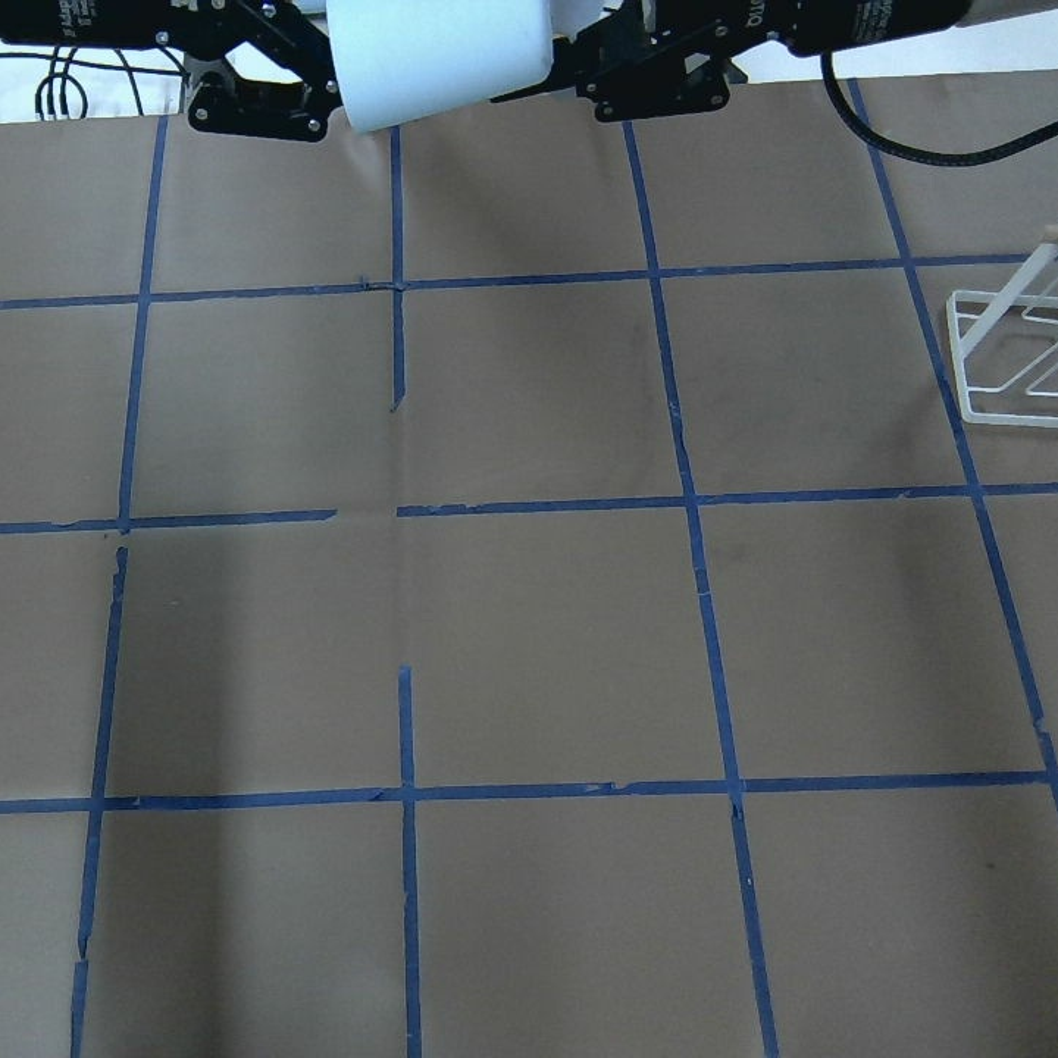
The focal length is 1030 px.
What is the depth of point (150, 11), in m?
0.388
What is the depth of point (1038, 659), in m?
0.801
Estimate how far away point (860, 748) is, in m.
0.779
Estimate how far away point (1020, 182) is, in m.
0.990
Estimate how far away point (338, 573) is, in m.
0.862
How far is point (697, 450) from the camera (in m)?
0.897
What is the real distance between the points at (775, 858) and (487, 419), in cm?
42.3
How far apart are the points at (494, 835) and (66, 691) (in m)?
0.360
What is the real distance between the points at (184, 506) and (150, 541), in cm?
4.3
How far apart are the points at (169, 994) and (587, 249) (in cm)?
74.1
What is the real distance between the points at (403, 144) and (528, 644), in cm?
53.7
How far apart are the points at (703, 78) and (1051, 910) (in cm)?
63.8
